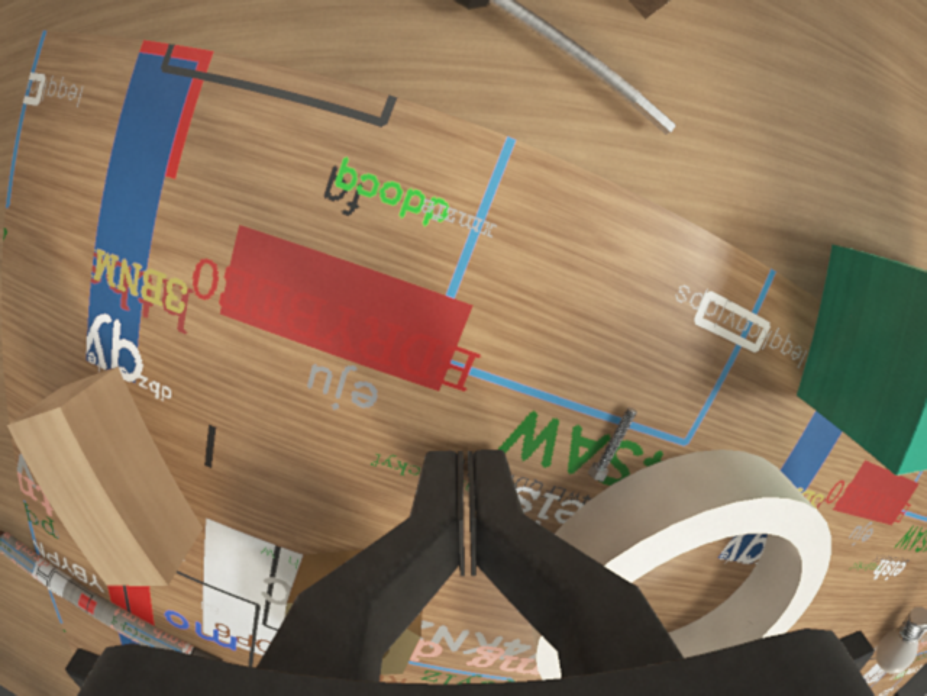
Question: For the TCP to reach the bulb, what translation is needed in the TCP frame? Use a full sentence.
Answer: From the current fingertip position, the bulb is reached by moving 26.0 centimetres to the right, 14.8 centimetres down and 1.1 centimetres back.

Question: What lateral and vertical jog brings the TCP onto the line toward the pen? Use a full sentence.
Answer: The planar move that aligns the end effector with the pen is 15.5 centimetres to the left and 7.5 centimetres down.

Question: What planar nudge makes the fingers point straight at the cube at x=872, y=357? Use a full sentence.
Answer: The planar move that aligns the end effector with the cube at x=872, y=357 is 9.8 centimetres to the right and 3.9 centimetres up.

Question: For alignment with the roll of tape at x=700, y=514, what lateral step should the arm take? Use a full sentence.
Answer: The left-right offset of the roll of tape with respect to the end effector is 5.5 centimetres to the right.

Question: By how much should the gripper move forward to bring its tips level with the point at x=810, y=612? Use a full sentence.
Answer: Only counting the approach direction, the point at x=810, y=612 is forward of the fingertip plane by 0.5 centimetres.

